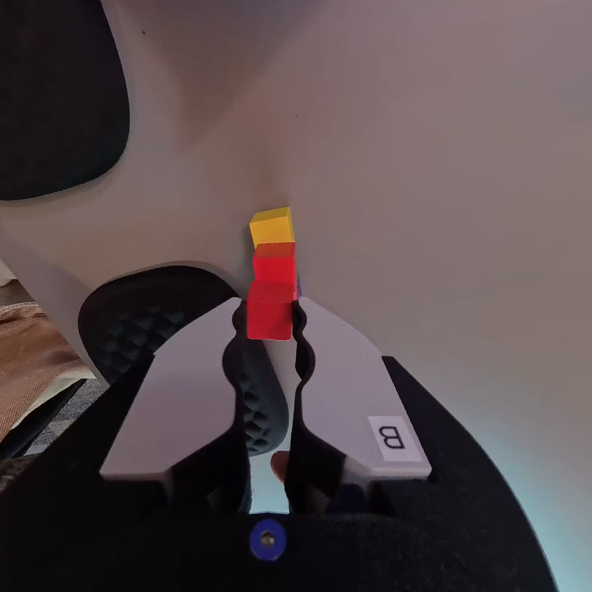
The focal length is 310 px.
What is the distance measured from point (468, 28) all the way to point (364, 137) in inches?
2.09

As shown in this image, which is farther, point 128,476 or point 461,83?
point 461,83

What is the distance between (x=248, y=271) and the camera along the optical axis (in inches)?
7.86

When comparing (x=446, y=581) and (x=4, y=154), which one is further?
(x=4, y=154)

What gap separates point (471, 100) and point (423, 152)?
0.026 metres

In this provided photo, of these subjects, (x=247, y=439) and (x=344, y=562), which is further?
(x=247, y=439)

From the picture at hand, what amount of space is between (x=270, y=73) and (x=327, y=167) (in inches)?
1.91

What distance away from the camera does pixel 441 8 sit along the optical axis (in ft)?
0.468

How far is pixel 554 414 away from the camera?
0.819 ft

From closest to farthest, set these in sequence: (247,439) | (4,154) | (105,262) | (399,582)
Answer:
(399,582), (4,154), (105,262), (247,439)

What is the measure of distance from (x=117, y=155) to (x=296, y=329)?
0.136m

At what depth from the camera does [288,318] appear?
0.141m

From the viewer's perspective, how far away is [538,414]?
250mm

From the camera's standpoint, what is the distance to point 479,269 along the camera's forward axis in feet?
0.642

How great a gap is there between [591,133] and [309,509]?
0.237 meters

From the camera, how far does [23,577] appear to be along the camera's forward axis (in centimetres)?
4.1

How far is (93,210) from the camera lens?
0.183 m

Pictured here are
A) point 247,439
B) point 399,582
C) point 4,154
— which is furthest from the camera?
point 247,439

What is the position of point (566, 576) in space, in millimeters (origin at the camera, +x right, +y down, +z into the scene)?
(331, 349, 384)

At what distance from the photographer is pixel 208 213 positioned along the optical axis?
18.3 cm

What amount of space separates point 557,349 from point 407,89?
0.625 feet

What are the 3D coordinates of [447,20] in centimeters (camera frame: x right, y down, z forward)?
(6.1, -11.1, 14.4)

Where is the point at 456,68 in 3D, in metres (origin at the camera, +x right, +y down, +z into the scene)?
(0.068, -0.098, 0.152)
